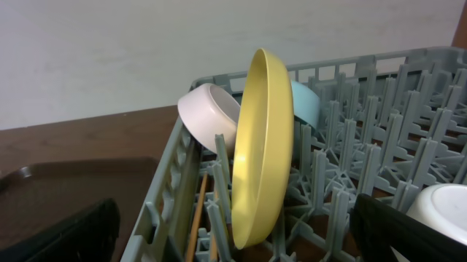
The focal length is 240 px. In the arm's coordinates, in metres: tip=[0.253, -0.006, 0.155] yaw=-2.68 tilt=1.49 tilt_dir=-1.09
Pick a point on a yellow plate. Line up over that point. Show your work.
Yellow plate: pixel (266, 177)
Spot straight below the gripper: below the picture
Offset right in the picture: about 0.017 m
Offset up in the picture: about 0.046 m
Picture right, in the arm's axes = (cos(yaw), sin(yaw)) = (cos(-2.68), sin(-2.68)) = (-0.895, -0.445)
Picture up, in the arm's axes = (-sin(yaw), cos(yaw)) = (0.445, -0.895)
Move = offset right * picture right + offset up * picture up = 0.017 * (-0.895, -0.445) + 0.046 * (0.445, -0.895) = (0.005, -0.049) m
Goal = tip + move = (0.253, -0.006) + (0.005, -0.049) = (0.258, -0.055) m
Distance to move = sqrt(0.005^2 + (-0.049)^2) = 0.049 m
Lined up already (within 0.02 m)? 0.049 >= 0.02, so no
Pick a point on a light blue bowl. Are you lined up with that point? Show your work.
Light blue bowl: pixel (305, 97)
Spot straight below the gripper: below the picture
Offset right in the picture: about 0.093 m
Offset up in the picture: about 0.247 m
Picture right, in the arm's axes = (cos(yaw), sin(yaw)) = (cos(-2.68), sin(-2.68)) = (-0.895, -0.445)
Picture up, in the arm's axes = (-sin(yaw), cos(yaw)) = (0.445, -0.895)
Move = offset right * picture right + offset up * picture up = 0.093 * (-0.895, -0.445) + 0.247 * (0.445, -0.895) = (0.027, -0.262) m
Goal = tip + move = (0.253, -0.006) + (0.027, -0.262) = (0.280, -0.268) m
Distance to move = sqrt(0.027^2 + (-0.262)^2) = 0.263 m
Lined up (within 0.02 m)? 0.263 >= 0.02, so no
